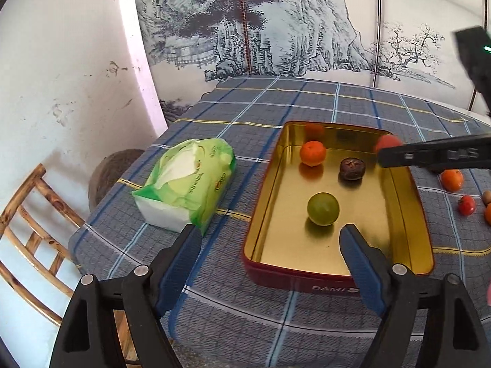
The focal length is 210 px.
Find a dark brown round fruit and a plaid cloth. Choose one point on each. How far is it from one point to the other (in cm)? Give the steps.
Dark brown round fruit: pixel (353, 167), depth ≈ 27.6 cm
Plaid cloth: pixel (233, 320), depth ≈ 15.7 cm
Difference across the image ≈ 20.5 cm
Depth difference = 27.6 − 15.7 = 11.9 cm
Distance = √(difference across the image² + depth difference²) = √(20.5² + 11.9²) = 23.7 cm
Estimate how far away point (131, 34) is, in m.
0.659
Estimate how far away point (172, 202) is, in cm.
20.4
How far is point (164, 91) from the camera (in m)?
0.865
